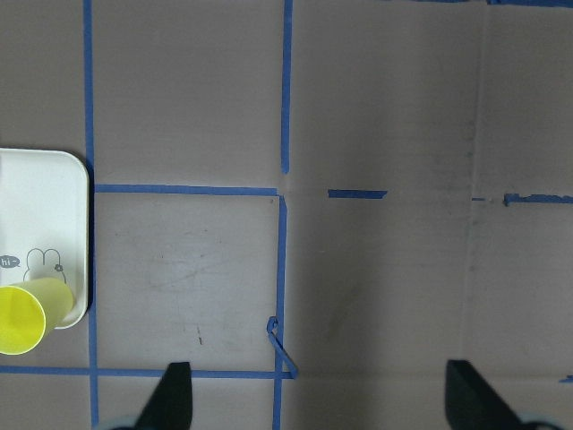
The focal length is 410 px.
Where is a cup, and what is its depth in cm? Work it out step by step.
Position in the image: (22, 313)
Opposite edges: (37, 279), (37, 344)
Apparent size = 344 − 279 = 65 px
Real size ≈ 7.5 cm
Distance = focal length × real size ÷ apparent size = 410 × 7.5 ÷ 65 = 47.3 cm
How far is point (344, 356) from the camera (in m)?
0.542
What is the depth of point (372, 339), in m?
0.540
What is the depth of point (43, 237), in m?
0.517
